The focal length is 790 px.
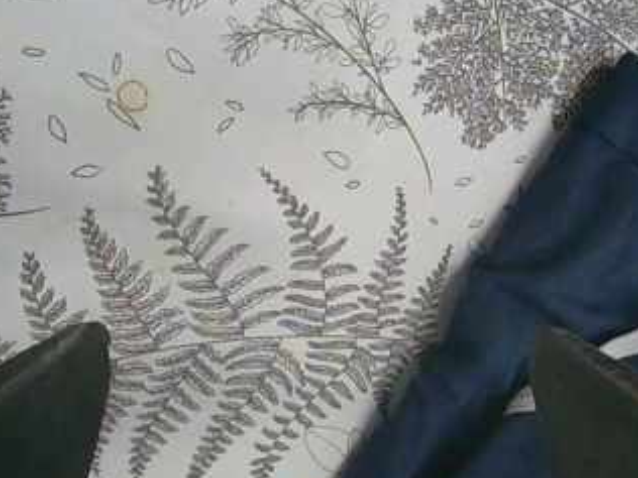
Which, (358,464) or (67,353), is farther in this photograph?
(358,464)

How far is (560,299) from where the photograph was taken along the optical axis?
24.9 centimetres

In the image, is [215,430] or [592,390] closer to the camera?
[592,390]

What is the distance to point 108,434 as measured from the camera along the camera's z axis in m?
0.218

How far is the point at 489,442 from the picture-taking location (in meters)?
0.254

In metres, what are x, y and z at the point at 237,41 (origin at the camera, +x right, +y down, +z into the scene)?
(-0.020, -0.049, 0.197)

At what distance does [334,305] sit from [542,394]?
9.8 centimetres

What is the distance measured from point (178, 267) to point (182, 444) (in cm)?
5.5

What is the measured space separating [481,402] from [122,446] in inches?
4.41

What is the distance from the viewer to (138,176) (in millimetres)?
198

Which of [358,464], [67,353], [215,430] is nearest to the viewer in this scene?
[67,353]

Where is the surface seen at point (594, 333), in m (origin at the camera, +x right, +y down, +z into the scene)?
(0.092, 0.032, 0.264)

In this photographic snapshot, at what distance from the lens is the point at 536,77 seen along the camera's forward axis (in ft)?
0.781

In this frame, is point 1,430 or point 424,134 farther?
point 424,134

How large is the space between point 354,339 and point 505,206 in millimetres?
64

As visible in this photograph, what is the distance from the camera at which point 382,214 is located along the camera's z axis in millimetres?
231

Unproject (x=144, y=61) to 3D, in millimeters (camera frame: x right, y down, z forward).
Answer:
(-42, -42, 190)

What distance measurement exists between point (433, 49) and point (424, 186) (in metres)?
0.040

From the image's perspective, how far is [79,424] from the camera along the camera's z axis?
13.6 cm

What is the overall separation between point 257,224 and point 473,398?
9.3cm

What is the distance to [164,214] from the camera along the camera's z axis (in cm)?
20.4

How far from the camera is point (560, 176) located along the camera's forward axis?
23.8 cm

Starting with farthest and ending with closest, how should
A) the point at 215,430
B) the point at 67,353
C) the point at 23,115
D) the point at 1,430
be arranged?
1. the point at 215,430
2. the point at 23,115
3. the point at 67,353
4. the point at 1,430
